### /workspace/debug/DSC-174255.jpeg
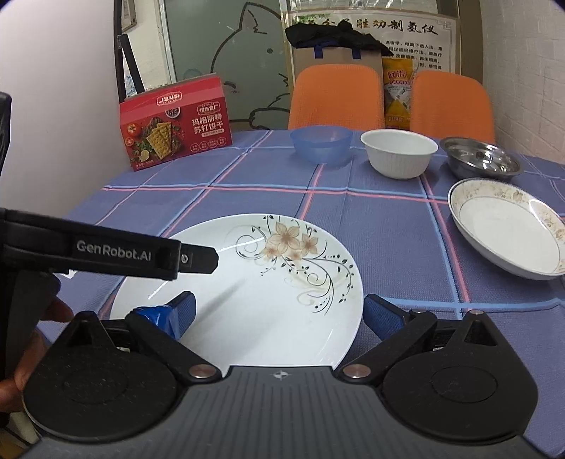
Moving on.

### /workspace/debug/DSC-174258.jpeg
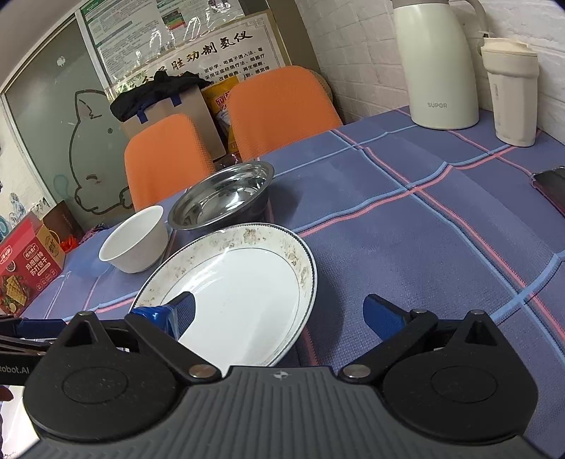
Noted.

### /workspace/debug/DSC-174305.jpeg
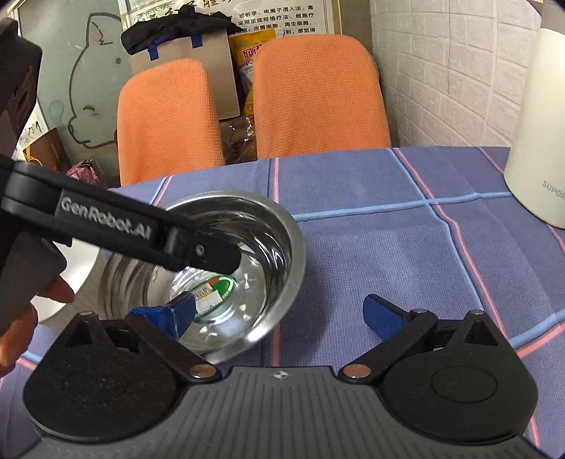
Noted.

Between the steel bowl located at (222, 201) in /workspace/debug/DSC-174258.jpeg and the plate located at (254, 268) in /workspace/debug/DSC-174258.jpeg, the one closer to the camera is the plate.
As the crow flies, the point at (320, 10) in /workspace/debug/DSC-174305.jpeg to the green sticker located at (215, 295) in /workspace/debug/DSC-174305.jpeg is 1207 millimetres.
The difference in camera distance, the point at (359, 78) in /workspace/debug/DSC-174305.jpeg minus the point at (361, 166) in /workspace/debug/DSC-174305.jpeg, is 348 millimetres.
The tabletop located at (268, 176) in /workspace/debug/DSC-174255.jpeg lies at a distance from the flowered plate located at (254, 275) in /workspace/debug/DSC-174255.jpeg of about 212 millimetres.
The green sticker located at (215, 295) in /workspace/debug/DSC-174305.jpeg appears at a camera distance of 191 millimetres.
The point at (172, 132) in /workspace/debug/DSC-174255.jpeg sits 492 millimetres from the camera.
